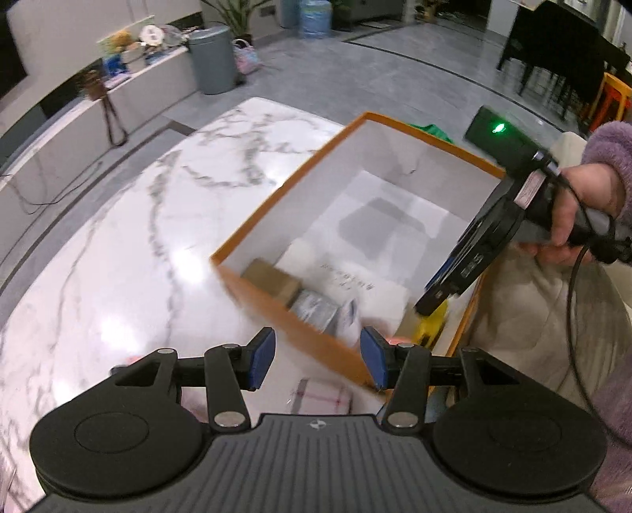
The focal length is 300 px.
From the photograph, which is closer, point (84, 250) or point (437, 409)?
point (437, 409)

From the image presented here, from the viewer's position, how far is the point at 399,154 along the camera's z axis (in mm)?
386

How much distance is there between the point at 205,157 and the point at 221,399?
0.52 metres

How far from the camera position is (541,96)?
159.5cm

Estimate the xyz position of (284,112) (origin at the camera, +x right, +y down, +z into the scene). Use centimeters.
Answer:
(-6.7, -32.0, 56.5)

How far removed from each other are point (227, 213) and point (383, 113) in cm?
116.7

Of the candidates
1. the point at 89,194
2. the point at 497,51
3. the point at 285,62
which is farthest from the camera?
the point at 497,51

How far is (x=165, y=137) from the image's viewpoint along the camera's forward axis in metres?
1.25

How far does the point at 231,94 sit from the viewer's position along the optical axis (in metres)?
1.44

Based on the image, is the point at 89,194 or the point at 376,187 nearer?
the point at 376,187

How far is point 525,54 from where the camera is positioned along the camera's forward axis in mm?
1503

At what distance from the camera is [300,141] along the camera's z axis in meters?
0.51

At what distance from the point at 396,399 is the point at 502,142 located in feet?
0.61

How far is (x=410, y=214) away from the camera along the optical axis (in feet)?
1.33

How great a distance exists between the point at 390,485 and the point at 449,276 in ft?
0.64

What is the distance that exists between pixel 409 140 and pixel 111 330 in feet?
1.59

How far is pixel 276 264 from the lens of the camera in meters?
0.34

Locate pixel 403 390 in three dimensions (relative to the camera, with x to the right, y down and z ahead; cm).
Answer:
(2.4, 3.5, 7.4)

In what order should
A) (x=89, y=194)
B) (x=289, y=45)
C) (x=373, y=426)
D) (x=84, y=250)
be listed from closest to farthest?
(x=373, y=426) → (x=84, y=250) → (x=89, y=194) → (x=289, y=45)

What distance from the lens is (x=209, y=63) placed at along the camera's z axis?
4.206 feet

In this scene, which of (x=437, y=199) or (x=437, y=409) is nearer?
(x=437, y=409)

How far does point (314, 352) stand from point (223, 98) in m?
1.62

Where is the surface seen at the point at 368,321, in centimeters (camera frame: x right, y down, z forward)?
(5.4, 6.0, 30.0)
